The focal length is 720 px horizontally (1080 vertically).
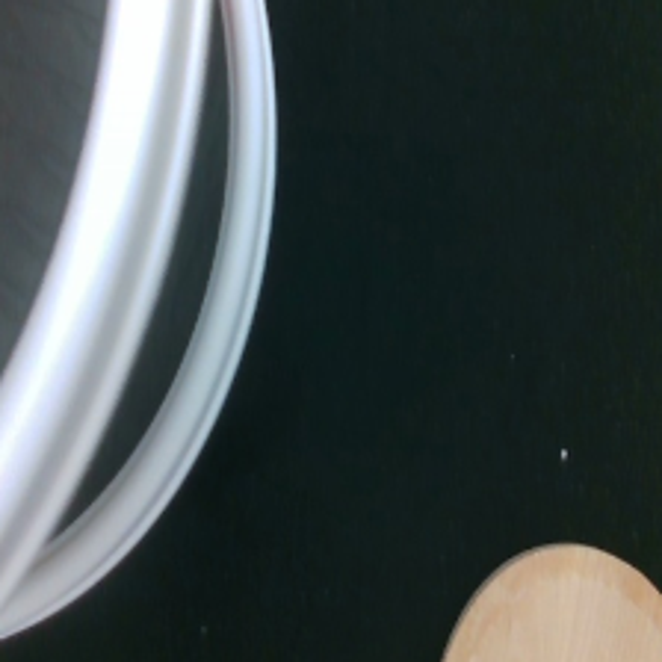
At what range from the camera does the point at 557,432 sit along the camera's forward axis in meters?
0.31

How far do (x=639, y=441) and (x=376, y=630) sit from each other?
12.5 cm

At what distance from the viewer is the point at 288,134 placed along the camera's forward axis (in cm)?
31.9

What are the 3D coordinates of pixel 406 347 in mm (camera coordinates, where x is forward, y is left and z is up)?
(315, -28, -4)

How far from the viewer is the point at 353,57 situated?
1.054 ft

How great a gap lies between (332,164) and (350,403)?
2.78 inches

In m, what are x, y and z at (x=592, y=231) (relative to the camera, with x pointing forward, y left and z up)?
(0.318, -0.109, 0.029)

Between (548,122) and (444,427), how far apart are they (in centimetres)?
10.0

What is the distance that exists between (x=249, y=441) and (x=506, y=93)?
15.2 centimetres

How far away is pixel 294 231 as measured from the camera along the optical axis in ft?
1.04

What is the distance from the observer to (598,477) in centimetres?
31.3

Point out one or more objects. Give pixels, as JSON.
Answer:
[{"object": "wooden coaster", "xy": [568, 610]}, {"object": "lazy Susan", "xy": [190, 341]}]

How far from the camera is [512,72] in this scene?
32.1 centimetres

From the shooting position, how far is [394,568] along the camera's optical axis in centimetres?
31.1

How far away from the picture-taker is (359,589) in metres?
0.31
